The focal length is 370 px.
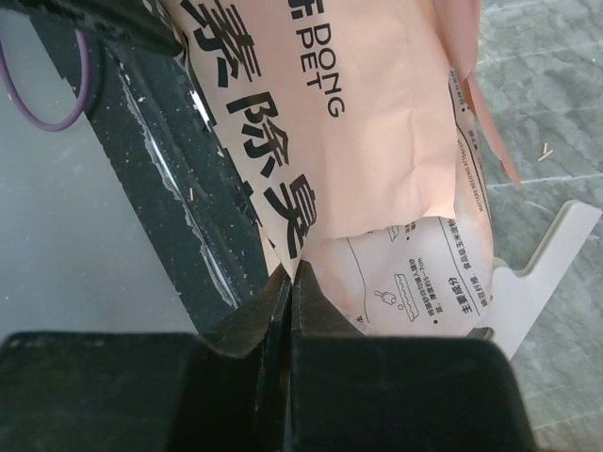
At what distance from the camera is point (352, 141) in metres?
0.142

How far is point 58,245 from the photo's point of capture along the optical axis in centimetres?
38.7

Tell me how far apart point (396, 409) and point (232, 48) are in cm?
10.2

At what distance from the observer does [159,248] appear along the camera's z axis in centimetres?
33.8

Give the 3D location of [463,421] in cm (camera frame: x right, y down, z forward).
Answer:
(1.2, 1.6, 2.9)

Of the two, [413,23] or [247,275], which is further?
[247,275]

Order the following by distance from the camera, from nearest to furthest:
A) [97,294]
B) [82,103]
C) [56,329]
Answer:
1. [82,103]
2. [97,294]
3. [56,329]

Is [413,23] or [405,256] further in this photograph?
[405,256]

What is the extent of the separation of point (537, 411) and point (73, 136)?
1.482ft

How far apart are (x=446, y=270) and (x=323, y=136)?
0.279ft

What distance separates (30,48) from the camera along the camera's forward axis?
13.82 inches

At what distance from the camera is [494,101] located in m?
0.231

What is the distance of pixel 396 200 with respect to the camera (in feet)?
0.494

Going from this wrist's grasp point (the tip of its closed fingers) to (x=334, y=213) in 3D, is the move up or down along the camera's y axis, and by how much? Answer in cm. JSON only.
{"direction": "up", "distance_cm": 2.3}

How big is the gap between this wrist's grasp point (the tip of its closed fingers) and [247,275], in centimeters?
17.2

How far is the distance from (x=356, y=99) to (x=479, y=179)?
2.73 inches

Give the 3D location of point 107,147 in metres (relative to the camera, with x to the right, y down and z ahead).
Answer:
(-0.185, -0.071, 0.339)

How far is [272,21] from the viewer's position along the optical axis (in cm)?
11.8

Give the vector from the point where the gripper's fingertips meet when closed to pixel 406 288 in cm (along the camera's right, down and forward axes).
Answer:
(5.0, 1.1, 2.0)

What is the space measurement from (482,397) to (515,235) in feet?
0.792

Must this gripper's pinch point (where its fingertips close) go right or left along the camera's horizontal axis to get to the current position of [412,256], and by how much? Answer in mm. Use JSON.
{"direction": "right", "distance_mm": 52}

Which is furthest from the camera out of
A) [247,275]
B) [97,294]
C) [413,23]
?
[97,294]

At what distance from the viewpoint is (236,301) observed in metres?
0.319

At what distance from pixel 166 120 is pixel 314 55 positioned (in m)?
0.226

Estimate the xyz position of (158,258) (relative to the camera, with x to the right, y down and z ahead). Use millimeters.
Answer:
(-139, 32, 342)

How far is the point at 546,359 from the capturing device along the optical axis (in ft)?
0.805

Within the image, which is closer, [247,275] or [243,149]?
[243,149]
